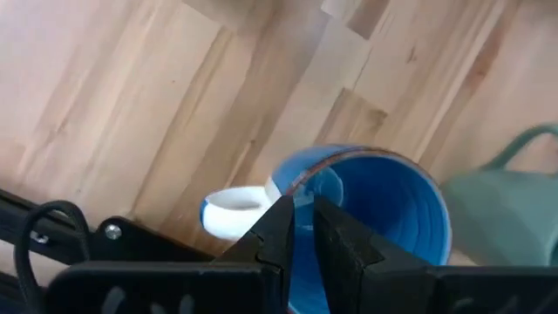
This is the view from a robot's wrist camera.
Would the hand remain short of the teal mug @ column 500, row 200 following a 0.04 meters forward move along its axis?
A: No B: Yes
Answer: B
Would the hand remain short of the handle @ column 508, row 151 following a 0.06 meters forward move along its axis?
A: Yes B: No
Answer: A
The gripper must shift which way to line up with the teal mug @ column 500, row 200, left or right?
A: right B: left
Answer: A
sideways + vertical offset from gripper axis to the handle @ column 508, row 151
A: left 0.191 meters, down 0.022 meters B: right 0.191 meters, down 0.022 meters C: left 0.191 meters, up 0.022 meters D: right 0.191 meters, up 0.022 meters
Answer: B
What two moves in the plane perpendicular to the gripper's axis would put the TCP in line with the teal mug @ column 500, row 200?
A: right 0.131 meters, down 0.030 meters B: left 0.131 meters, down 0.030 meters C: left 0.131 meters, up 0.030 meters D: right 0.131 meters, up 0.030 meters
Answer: A
